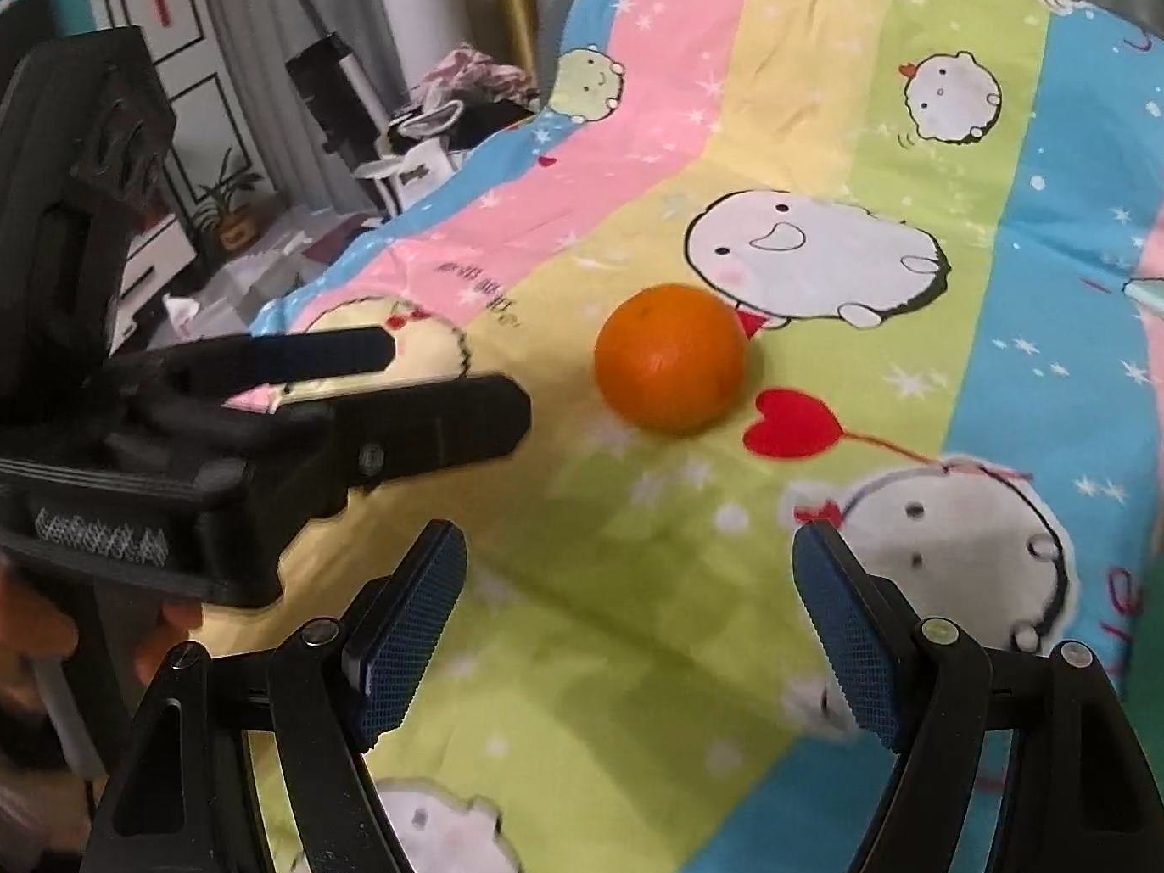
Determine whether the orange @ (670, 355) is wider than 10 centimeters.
no
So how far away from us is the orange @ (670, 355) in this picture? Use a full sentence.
Seen from the camera, the orange @ (670, 355) lies at a depth of 0.20 meters.
